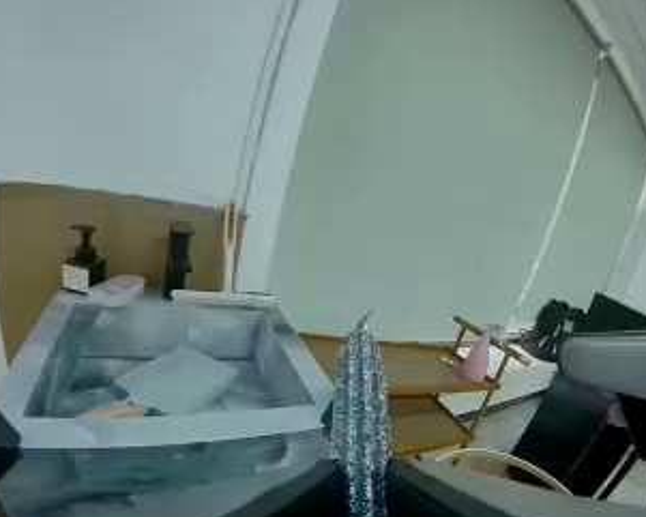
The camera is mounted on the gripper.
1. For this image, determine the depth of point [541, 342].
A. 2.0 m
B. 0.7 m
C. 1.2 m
A.
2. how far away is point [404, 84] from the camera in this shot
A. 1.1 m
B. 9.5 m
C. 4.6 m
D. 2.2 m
A.
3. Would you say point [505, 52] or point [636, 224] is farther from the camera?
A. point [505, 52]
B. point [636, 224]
B.
